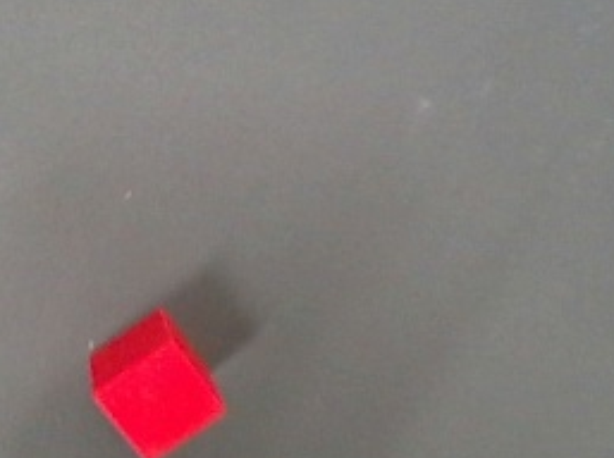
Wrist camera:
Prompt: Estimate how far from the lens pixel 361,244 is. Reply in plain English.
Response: Measured from the camera, pixel 361,244 is 14.1 inches away.

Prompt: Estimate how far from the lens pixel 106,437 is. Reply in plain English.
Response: Measured from the camera, pixel 106,437 is 13.8 inches away.

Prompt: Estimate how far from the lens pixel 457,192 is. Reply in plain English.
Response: Measured from the camera, pixel 457,192 is 14.3 inches away.

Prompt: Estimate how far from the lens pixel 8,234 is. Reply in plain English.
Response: Measured from the camera, pixel 8,234 is 12.7 inches away.

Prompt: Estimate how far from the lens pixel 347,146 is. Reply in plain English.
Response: Measured from the camera, pixel 347,146 is 13.7 inches away.

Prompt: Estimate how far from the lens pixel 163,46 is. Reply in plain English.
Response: Measured from the camera, pixel 163,46 is 12.7 inches away.

